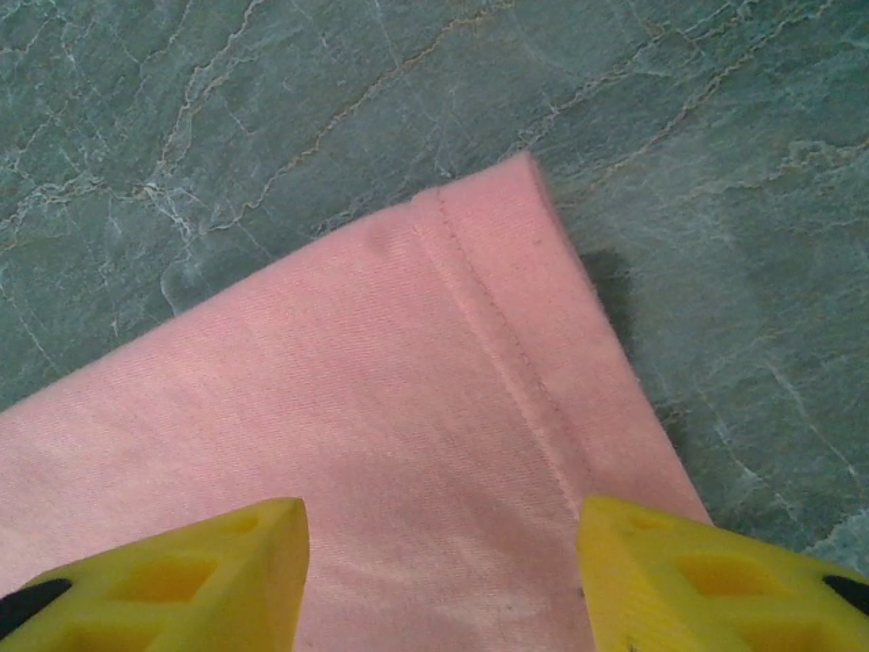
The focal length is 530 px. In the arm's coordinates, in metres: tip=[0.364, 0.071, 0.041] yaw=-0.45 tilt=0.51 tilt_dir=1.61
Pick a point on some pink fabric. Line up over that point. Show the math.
Pink fabric: pixel (421, 376)
Going straight down, the gripper lands at: (459, 495)
Error right in the picture ~ -0.006 m
Error up in the picture ~ 0.024 m
Picture right, in the arm's axes = (cos(yaw), sin(yaw)) = (cos(-0.45), sin(-0.45)) = (0.900, -0.435)
Picture up, in the arm's axes = (-sin(yaw), cos(yaw)) = (0.435, 0.900)
Move = error right * picture right + error up * picture up = -0.006 * (0.900, -0.435) + 0.024 * (0.435, 0.900) = (0.005, 0.024) m
Goal = tip + move = (0.364, 0.071) + (0.005, 0.024) = (0.369, 0.095) m
Distance to move = sqrt(0.005**2 + 0.024**2) = 0.025 m
Lined up before moving (within 0.02 m)? 0.025 >= 0.02, so no
